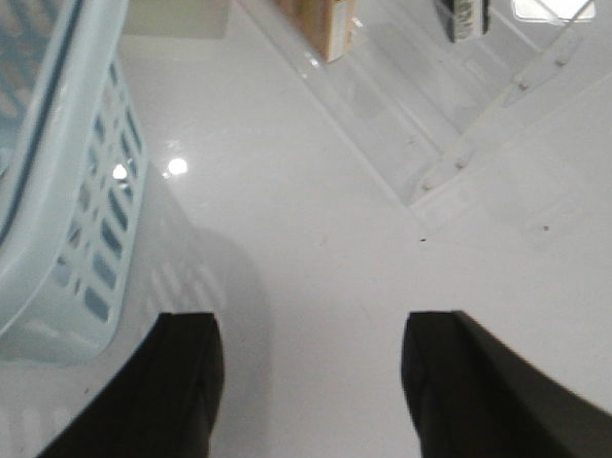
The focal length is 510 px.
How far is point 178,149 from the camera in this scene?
393mm

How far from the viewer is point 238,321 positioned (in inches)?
13.51

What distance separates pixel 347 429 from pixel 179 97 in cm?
28.1

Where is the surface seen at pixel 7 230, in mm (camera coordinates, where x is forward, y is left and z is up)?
(165, 97, 0)

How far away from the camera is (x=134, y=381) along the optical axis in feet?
0.29

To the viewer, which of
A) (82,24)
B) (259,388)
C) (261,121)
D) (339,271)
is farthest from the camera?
(261,121)

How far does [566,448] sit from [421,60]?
0.40 metres

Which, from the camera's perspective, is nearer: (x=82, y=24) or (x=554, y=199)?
(x=82, y=24)

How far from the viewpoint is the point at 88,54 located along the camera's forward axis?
0.645 feet

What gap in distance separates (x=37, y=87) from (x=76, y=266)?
9.5 centimetres

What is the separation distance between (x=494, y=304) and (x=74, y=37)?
0.29 metres

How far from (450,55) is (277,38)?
5.86 inches

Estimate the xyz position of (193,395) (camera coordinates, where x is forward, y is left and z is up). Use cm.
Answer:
(8.8, 1.9, -2.8)

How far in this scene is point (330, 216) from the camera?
0.37 m

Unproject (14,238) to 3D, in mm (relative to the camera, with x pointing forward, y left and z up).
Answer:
(163, 93, -3)

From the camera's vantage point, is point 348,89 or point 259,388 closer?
point 259,388

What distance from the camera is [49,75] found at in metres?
0.19

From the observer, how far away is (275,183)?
1.255ft

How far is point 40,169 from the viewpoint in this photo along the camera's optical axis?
0.568 ft

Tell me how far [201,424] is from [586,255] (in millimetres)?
344

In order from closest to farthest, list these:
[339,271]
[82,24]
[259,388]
[82,24] → [259,388] → [339,271]

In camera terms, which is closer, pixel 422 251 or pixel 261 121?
pixel 422 251

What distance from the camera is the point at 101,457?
0.239ft
